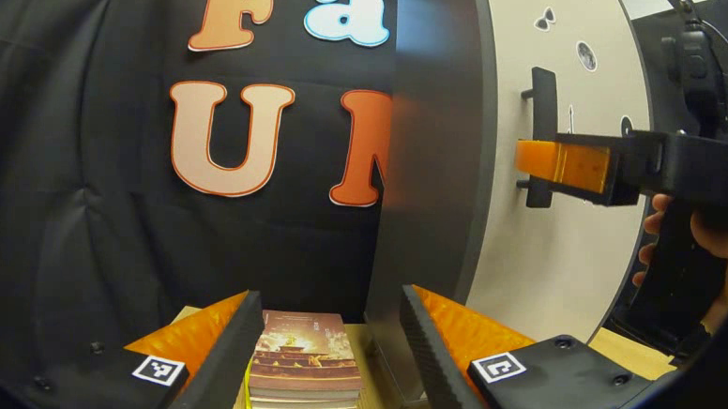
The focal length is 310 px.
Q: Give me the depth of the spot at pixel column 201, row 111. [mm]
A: The depth is 613mm.
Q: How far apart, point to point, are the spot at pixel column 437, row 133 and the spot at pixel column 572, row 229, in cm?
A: roughly 22.9cm
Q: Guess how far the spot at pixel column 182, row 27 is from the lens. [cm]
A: I'd estimate 56.1cm.
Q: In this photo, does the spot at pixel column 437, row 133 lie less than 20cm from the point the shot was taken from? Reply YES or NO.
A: NO.
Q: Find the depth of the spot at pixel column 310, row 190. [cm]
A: The camera is 69.8cm from the spot at pixel column 310, row 190.
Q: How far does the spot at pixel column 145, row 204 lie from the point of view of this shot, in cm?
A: Roughly 63.8cm.
